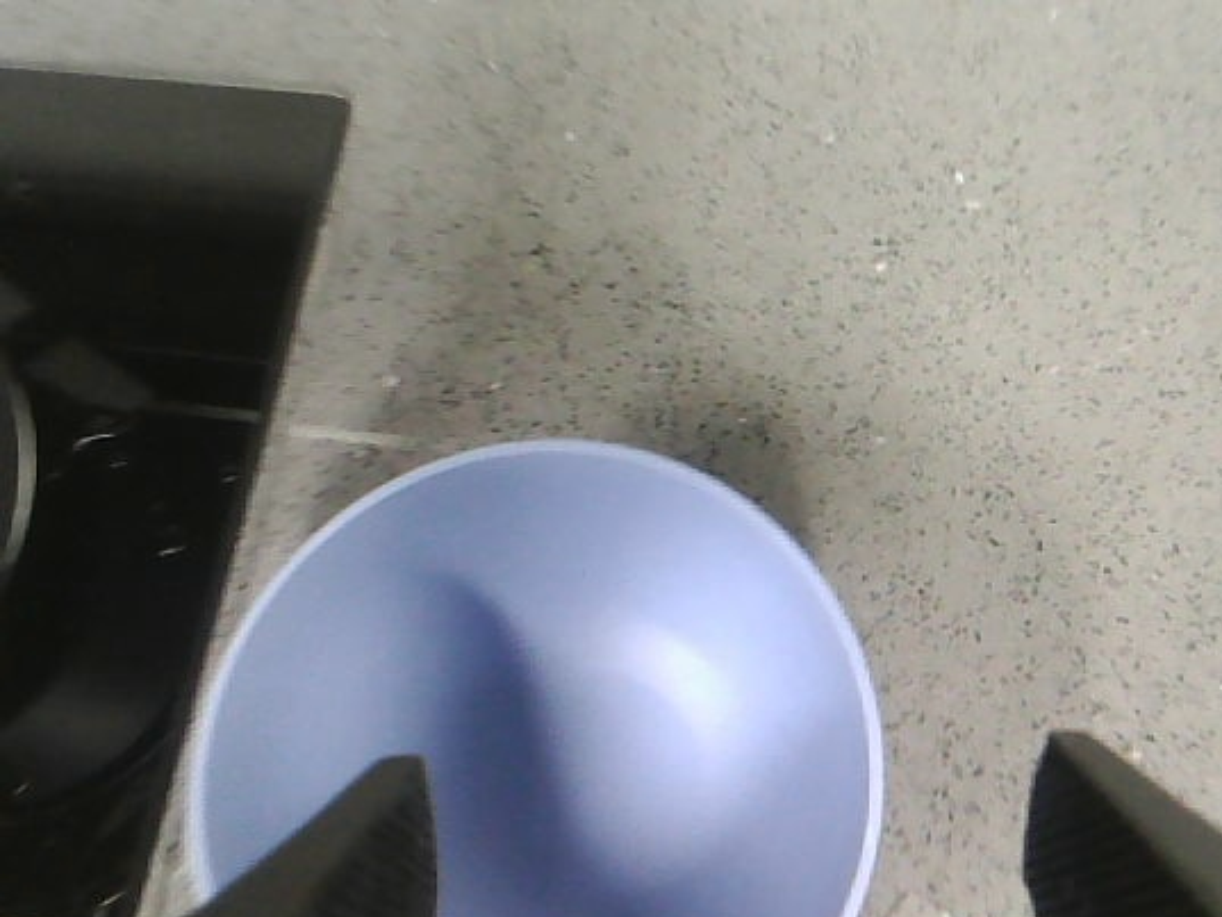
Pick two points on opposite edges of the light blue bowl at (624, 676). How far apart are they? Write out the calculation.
Physical size ≈ 14.6 cm
Edges: (194, 766), (879, 766)
Size in the image = 879 - 194 = 685 px
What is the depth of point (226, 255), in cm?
35.8
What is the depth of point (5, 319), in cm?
33.1
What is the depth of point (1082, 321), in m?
0.343
